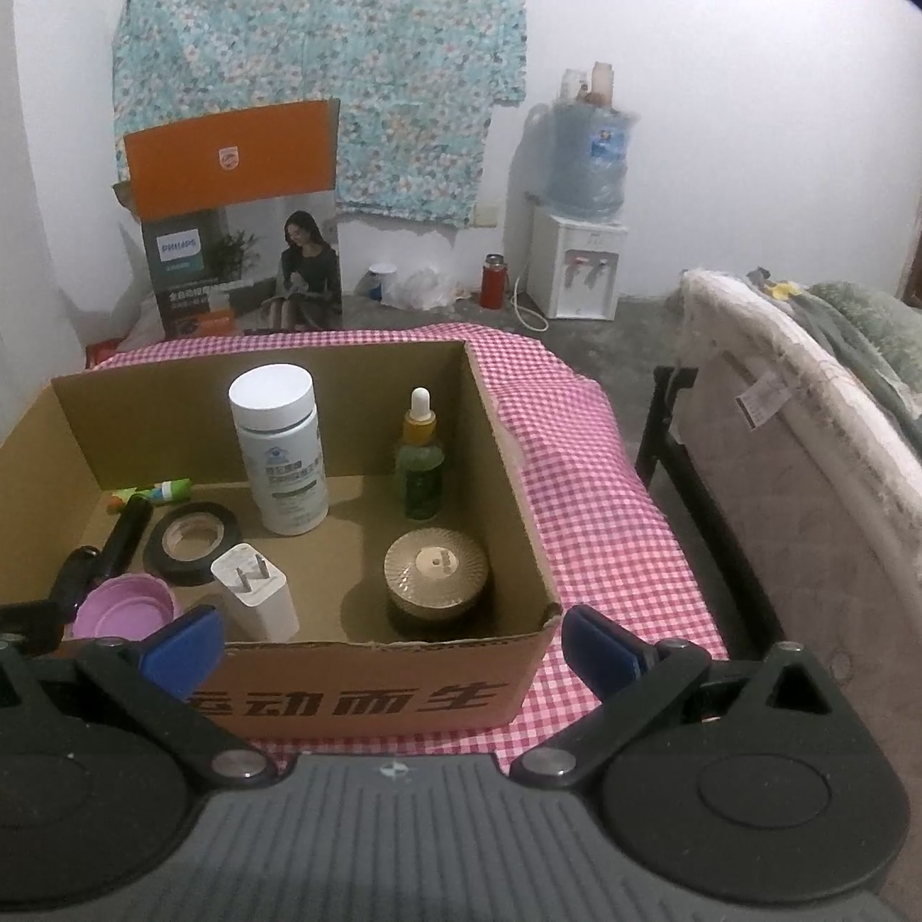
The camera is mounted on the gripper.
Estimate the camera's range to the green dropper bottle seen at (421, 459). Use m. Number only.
0.326
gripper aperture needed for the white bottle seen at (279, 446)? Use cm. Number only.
4.9
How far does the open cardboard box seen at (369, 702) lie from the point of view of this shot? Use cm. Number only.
20.9
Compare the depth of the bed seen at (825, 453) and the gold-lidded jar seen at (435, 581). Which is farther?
bed
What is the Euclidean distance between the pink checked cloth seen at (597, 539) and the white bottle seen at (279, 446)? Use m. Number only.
0.216
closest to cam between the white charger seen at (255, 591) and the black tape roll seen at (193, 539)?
white charger
